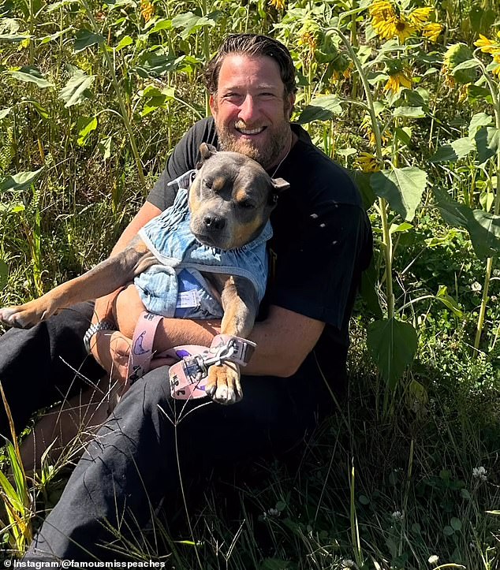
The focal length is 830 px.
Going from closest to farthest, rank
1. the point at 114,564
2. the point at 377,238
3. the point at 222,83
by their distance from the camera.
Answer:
1. the point at 114,564
2. the point at 222,83
3. the point at 377,238

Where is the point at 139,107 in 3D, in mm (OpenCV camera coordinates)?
(-622, -1004, 4699)

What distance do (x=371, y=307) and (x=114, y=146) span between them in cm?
196

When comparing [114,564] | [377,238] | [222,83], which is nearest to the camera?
[114,564]

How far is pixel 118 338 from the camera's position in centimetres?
288

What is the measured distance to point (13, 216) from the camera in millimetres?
4195

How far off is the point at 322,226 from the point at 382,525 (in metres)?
1.03

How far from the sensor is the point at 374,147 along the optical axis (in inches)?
178

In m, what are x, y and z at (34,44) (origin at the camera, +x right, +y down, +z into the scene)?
(-1.25, -1.40, 4.83)

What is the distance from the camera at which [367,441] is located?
3195mm

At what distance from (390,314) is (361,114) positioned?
87.2 inches

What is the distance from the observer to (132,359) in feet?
9.07

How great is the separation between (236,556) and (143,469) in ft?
1.50

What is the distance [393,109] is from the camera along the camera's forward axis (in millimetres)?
3980

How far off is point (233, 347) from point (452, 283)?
6.07 feet

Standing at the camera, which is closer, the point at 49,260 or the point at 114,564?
the point at 114,564

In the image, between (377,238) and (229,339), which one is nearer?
(229,339)

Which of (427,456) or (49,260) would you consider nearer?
(427,456)

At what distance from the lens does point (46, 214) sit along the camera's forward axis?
14.1 ft

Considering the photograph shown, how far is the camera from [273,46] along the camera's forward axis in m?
2.99

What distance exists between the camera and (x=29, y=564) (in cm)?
242

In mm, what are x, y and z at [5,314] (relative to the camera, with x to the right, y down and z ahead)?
(-815, 97, 2773)

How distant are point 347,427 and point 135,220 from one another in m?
1.15
